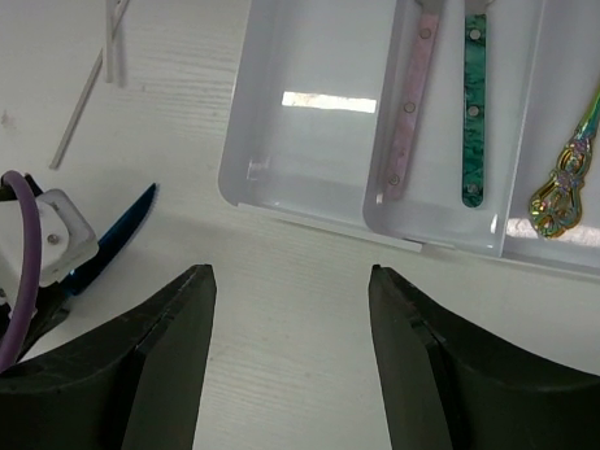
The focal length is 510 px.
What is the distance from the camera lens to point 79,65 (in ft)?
1.332

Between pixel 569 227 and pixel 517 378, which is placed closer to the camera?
pixel 517 378

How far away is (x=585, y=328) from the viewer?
0.304 meters

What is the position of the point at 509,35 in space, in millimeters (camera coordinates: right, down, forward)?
(126, -114, 305)

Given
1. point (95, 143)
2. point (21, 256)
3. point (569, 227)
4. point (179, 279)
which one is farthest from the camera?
point (95, 143)

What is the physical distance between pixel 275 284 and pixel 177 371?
0.257 m

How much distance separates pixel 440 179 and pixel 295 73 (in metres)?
0.122

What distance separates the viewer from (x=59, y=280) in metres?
0.286

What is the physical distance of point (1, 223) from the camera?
269mm

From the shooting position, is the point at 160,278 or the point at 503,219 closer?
the point at 503,219

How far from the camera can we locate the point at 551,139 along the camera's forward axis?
301 mm

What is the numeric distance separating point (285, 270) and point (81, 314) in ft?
0.601

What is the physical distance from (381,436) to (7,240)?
0.851 ft

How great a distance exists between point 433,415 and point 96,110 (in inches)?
15.35

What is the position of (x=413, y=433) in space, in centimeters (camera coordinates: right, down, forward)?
(2.1, 3.9, 9.7)

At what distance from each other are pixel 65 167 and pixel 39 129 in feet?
0.143

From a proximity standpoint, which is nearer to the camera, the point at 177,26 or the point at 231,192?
the point at 231,192

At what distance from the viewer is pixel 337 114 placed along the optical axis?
1.120 ft

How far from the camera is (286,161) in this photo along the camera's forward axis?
35.4cm

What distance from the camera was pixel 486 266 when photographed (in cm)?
32.0

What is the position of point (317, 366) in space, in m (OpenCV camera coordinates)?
(0.012, 0.097, 0.357)

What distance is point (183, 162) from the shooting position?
1.251ft

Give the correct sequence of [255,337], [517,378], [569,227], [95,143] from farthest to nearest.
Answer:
[95,143]
[255,337]
[569,227]
[517,378]
